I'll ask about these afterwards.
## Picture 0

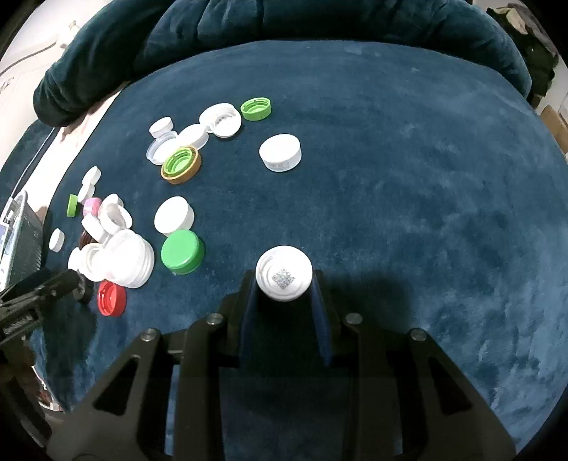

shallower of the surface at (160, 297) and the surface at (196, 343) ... the surface at (196, 343)
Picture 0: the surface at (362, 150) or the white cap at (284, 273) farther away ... the surface at (362, 150)
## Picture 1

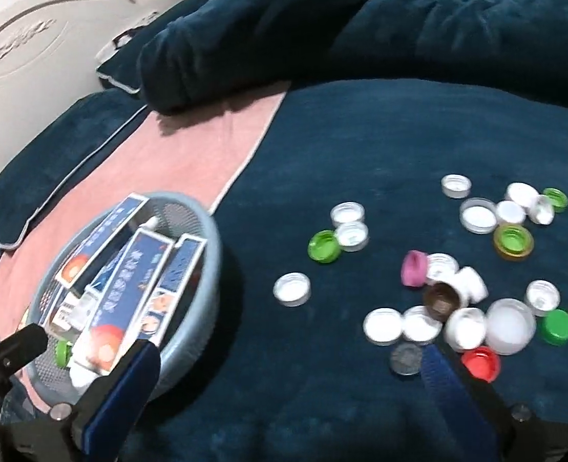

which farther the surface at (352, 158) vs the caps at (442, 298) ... the surface at (352, 158)
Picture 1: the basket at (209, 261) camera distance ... 9.1 inches
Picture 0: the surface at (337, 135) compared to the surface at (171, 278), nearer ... the surface at (171, 278)
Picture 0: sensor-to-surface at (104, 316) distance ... 4.7 inches
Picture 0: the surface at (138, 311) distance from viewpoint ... 4.7 inches
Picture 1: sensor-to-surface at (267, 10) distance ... 16.5 inches
